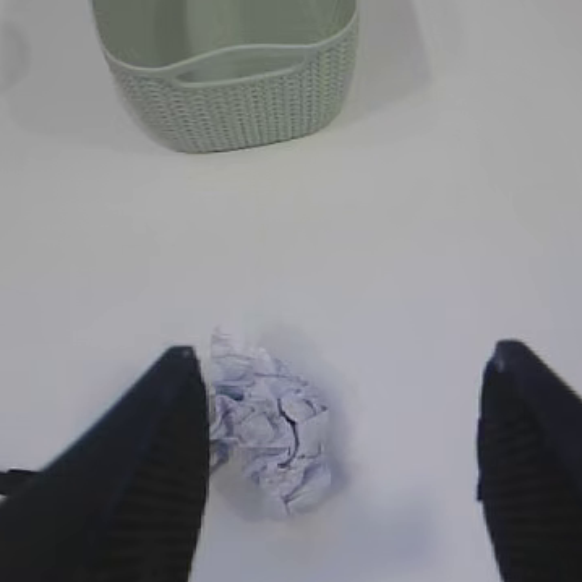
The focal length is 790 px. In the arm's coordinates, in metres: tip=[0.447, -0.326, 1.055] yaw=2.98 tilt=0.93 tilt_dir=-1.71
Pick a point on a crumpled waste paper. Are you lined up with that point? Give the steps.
Crumpled waste paper: pixel (269, 422)
Spot straight below the gripper: (348, 553)
Error right in the image: about -0.034 m
Error up in the image: about 0.052 m
Image right, in the arm's axes = (cos(yaw), sin(yaw)) = (cos(2.98), sin(2.98)) = (-0.987, 0.161)
Image up, in the arm's axes = (-sin(yaw), cos(yaw)) = (-0.161, -0.987)
Move = error right * image right + error up * image up = -0.034 * (-0.987, 0.161) + 0.052 * (-0.161, -0.987) = (0.025, -0.057) m
New position = tip + move = (0.447, -0.326) + (0.025, -0.057) = (0.472, -0.383) m
Distance to move = sqrt(0.025^2 + (-0.057)^2) = 0.062 m
Lined up (within 0.02 m)? 0.062 >= 0.02, so no
